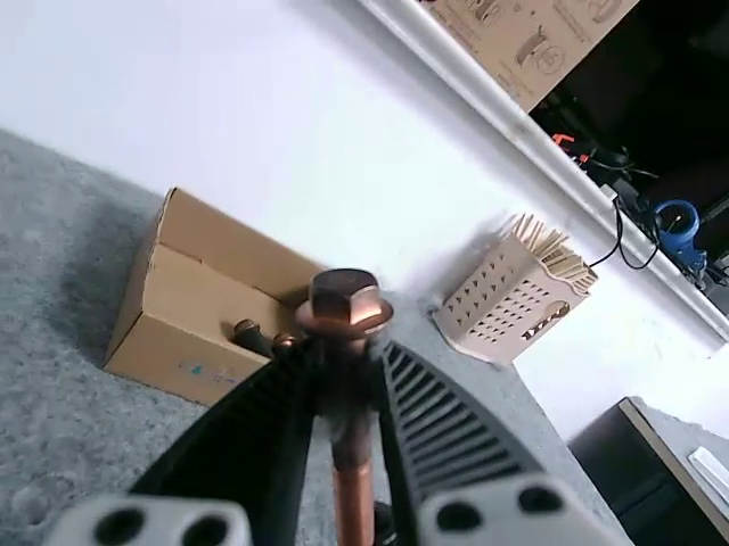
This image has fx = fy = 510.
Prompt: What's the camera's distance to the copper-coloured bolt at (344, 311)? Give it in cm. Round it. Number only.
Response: 11

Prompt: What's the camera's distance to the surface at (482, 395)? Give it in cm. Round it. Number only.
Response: 62

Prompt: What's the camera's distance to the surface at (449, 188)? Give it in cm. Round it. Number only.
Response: 61

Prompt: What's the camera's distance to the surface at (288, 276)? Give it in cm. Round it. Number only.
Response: 46

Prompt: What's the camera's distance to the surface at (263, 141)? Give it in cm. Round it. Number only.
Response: 48

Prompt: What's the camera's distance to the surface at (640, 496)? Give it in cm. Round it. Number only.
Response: 125

